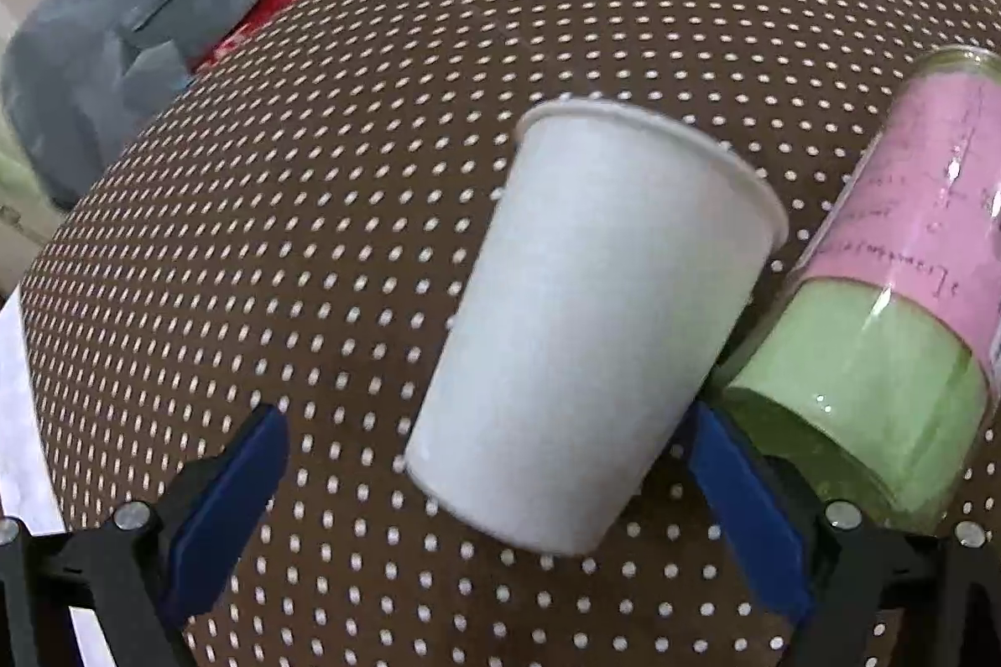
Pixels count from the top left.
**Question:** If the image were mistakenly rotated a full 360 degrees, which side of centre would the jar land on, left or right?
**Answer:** right

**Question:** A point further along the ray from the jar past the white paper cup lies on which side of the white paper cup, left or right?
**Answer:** left

